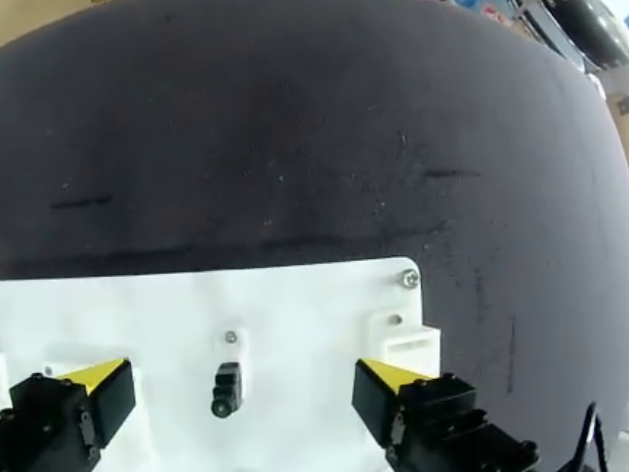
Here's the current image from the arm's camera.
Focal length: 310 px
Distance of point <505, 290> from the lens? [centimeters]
17.0 centimeters

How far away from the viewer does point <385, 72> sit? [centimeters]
17.6 centimeters

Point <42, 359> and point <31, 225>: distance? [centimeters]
7.9 centimeters

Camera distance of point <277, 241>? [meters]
0.147 meters

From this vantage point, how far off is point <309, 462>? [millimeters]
126 millimeters

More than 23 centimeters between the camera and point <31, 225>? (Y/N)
N

